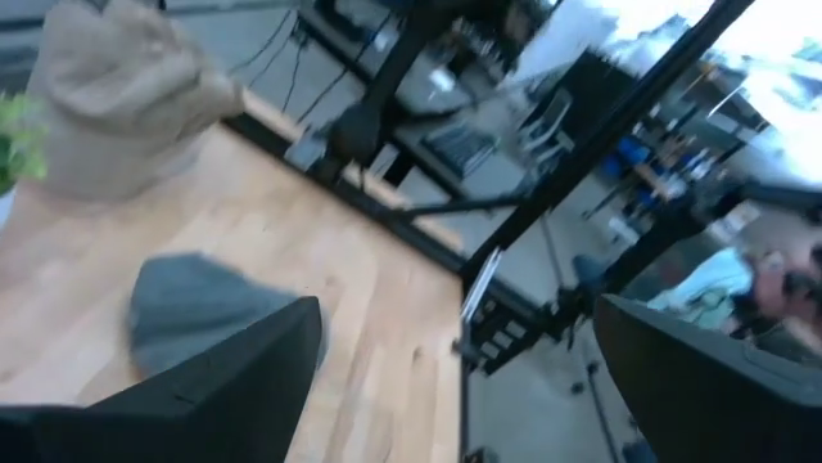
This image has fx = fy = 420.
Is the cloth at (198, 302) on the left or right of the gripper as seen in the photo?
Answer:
left
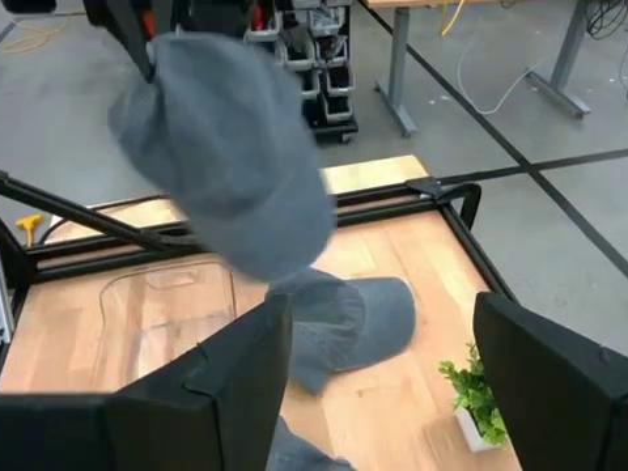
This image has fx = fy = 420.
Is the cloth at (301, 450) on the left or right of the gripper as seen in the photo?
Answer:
left
